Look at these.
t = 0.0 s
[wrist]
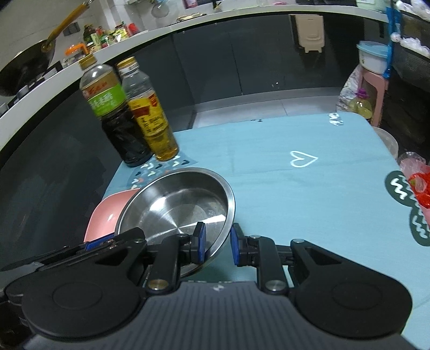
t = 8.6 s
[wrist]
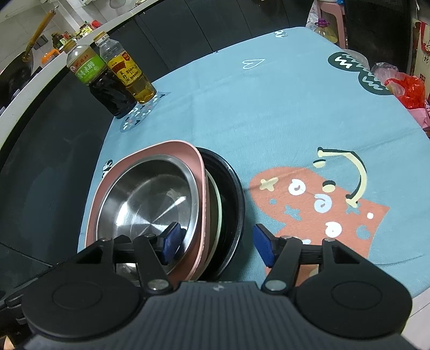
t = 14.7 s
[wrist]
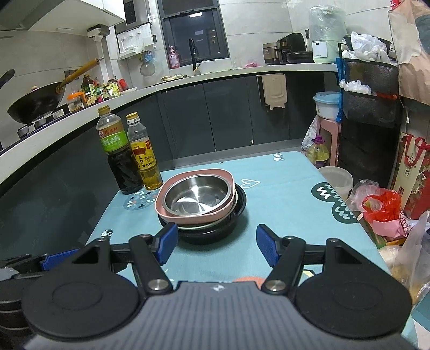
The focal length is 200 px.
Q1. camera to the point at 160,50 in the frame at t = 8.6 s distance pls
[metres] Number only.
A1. 1.228

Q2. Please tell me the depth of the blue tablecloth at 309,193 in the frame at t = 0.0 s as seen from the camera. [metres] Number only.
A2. 0.257

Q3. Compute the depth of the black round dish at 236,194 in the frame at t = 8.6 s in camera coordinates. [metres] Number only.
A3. 0.150

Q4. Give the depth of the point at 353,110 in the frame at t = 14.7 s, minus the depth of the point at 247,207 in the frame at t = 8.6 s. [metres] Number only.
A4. 0.487

